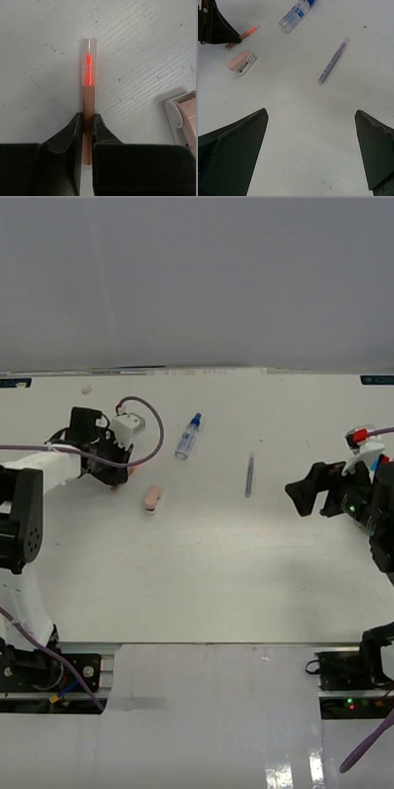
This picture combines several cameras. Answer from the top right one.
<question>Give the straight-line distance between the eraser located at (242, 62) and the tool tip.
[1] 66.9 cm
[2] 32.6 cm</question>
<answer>2</answer>
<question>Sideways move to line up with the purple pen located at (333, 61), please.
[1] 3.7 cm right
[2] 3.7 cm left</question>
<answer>1</answer>
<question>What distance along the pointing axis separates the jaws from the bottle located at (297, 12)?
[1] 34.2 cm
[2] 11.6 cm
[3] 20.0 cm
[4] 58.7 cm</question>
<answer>1</answer>
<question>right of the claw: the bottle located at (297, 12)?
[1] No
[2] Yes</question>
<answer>1</answer>
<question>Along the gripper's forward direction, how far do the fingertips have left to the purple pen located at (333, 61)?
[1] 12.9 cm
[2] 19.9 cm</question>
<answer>2</answer>
